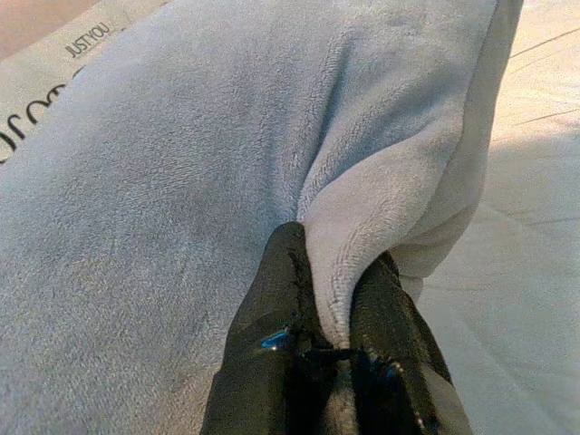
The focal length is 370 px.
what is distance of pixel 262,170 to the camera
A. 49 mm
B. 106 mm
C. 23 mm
B
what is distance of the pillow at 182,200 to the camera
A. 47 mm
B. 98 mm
B
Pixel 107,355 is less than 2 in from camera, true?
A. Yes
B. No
B
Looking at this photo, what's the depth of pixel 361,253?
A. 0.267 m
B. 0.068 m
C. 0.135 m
B
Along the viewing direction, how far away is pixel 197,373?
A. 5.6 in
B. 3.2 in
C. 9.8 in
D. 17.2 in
B
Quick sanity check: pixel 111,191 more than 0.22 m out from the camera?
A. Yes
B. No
B
